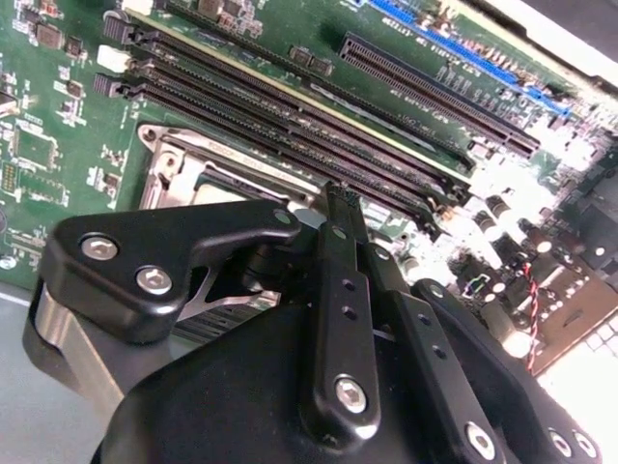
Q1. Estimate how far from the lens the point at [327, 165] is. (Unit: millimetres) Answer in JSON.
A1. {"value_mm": 168}

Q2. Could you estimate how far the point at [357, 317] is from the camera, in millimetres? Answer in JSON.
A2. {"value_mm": 83}

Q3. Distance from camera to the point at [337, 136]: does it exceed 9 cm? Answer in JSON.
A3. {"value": true}

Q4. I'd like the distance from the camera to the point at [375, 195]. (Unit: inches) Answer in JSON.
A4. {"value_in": 6.9}

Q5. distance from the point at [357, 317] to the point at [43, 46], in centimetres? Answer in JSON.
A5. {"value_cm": 15.9}

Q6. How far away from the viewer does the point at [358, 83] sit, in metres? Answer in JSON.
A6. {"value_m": 0.152}

